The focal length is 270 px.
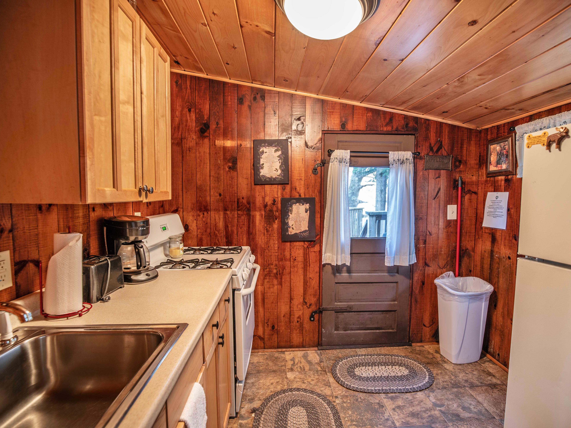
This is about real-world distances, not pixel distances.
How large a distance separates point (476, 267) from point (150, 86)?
2938mm

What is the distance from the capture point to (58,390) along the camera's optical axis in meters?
0.90

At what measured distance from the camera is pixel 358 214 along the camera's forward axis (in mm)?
2368

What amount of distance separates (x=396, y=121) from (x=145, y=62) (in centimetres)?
198

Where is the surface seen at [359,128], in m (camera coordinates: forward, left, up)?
(2.34, -0.66, 0.76)

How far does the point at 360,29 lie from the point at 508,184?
5.92 feet

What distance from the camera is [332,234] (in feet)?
7.52

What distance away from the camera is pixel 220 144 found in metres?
2.30

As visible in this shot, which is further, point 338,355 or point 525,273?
point 338,355

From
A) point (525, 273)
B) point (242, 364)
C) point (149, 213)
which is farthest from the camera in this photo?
point (149, 213)

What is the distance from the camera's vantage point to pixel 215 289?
4.22 ft

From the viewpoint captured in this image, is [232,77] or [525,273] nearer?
[525,273]

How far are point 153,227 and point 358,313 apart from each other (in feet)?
6.07

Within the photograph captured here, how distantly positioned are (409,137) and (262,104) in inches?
52.6

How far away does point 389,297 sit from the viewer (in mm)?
2429

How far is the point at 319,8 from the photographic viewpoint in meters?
1.10

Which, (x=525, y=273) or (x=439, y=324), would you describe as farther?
(x=439, y=324)

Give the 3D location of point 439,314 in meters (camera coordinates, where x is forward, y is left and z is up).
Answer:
(2.29, -1.35, -0.88)

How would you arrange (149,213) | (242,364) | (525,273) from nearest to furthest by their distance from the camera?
(525,273) < (242,364) < (149,213)

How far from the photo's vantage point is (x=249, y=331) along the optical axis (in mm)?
1918

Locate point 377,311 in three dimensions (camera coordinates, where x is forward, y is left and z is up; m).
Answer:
(2.43, -0.85, -0.90)

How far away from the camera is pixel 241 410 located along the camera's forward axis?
1.71m

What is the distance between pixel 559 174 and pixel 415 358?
1810 mm
